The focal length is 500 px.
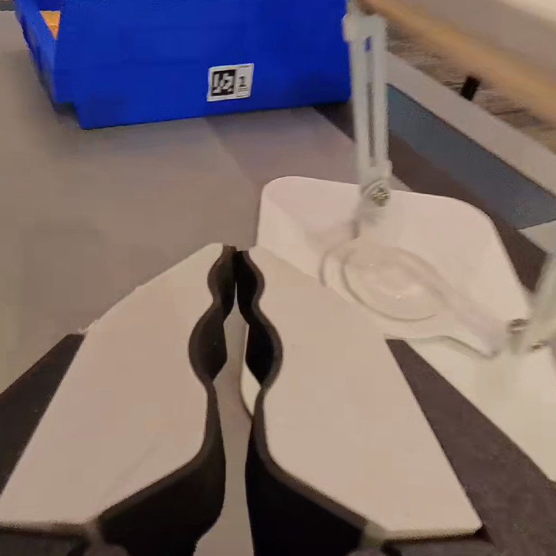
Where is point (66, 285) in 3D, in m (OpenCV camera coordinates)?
(-0.122, 0.004, 0.275)

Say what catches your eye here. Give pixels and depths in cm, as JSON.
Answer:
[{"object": "white stand", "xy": [446, 278], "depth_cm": 32.3}, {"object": "bin", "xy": [187, 26], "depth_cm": 37.8}]

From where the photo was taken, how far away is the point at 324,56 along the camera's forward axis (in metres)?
0.46

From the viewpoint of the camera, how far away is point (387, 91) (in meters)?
0.56

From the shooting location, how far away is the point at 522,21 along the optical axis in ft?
0.48

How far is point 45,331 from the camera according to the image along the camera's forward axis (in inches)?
9.79

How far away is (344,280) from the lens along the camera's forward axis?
11.98 inches

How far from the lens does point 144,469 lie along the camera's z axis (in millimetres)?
67

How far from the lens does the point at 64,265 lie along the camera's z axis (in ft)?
0.94

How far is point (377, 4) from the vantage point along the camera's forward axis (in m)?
0.21
